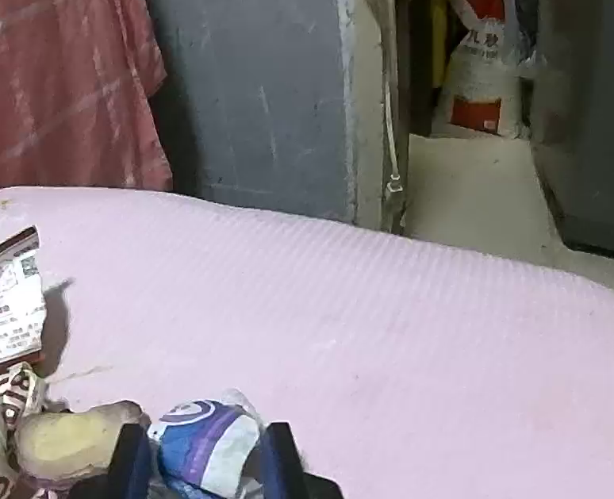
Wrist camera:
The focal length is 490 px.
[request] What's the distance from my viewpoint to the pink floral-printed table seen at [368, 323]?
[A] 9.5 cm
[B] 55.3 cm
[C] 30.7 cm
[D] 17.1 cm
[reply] D
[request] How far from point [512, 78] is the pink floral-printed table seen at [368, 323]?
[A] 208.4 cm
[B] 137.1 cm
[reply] B
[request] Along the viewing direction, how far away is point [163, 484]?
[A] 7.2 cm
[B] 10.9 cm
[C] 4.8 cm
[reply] B
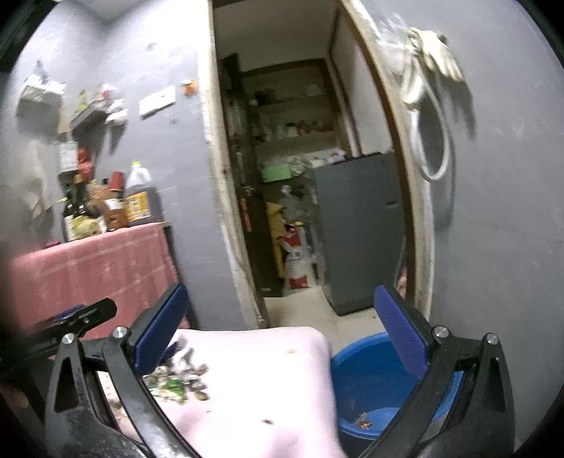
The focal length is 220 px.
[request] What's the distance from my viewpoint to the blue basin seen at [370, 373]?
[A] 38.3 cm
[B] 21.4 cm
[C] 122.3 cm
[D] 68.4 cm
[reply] A
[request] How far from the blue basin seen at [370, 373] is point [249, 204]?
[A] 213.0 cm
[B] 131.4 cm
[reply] B
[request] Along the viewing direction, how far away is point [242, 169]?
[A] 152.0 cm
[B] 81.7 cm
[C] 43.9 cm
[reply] A
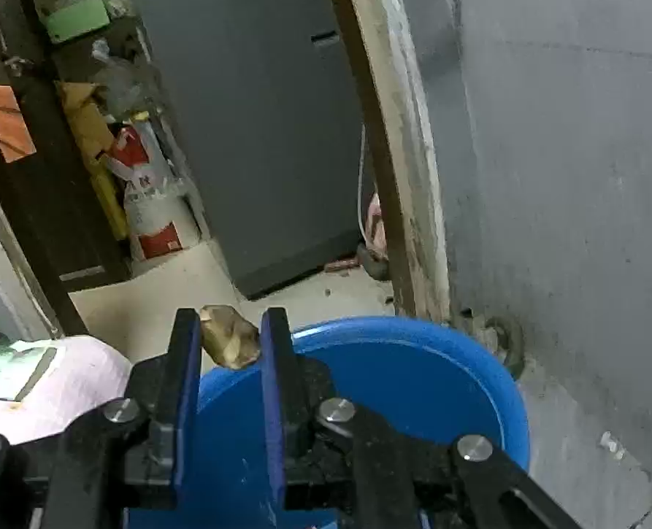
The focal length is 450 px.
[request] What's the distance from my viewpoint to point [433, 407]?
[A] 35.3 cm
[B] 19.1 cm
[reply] A
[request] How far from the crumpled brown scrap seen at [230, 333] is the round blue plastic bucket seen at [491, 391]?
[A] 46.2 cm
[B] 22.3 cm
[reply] B
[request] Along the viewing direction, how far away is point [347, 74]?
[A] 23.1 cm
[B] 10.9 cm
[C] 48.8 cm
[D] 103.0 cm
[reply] D
